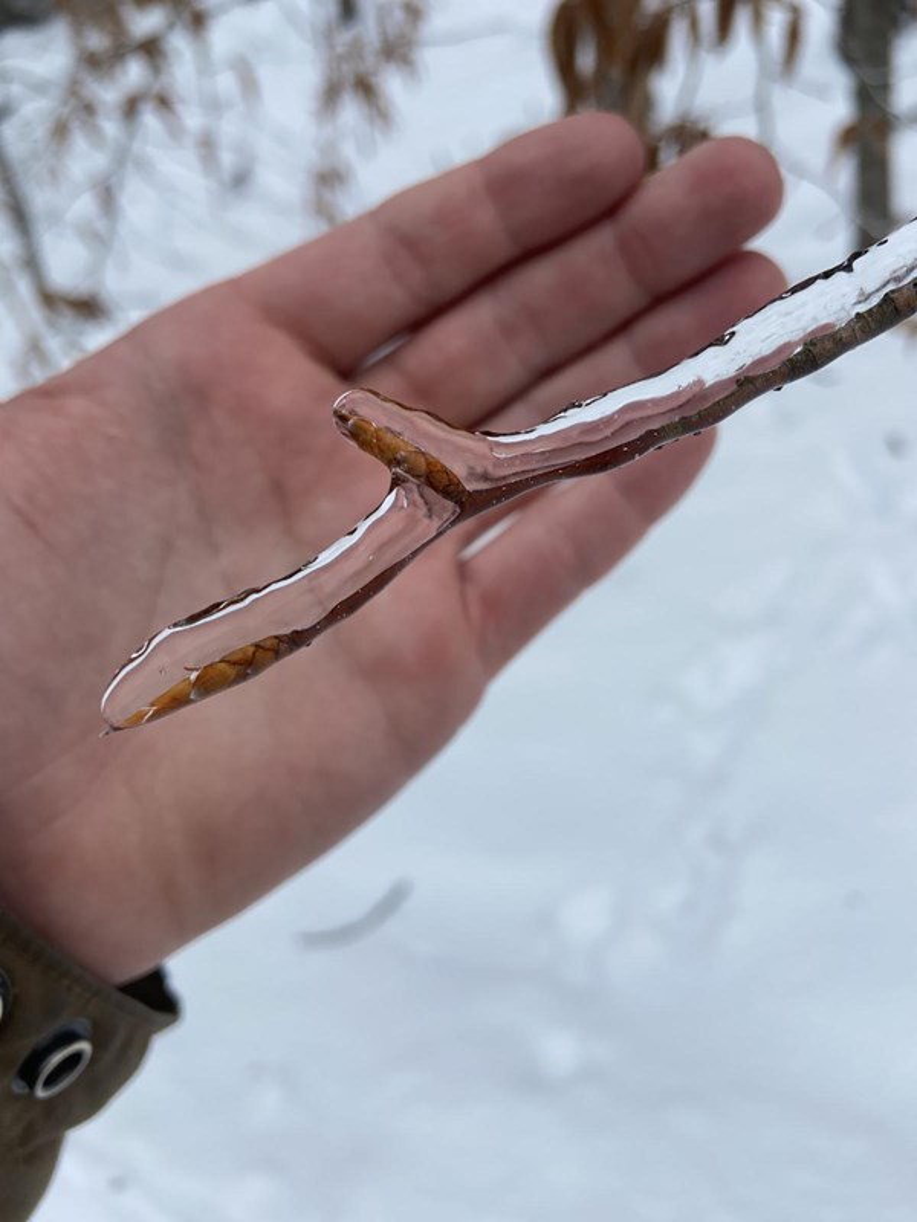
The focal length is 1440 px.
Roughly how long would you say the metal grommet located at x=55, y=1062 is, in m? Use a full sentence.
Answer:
Taking its longest dimension, the metal grommet located at x=55, y=1062 measures about 0.015 metres.
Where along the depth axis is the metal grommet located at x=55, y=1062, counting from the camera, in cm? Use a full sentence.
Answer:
In camera coordinates, the metal grommet located at x=55, y=1062 has a depth of 24.8 centimetres.
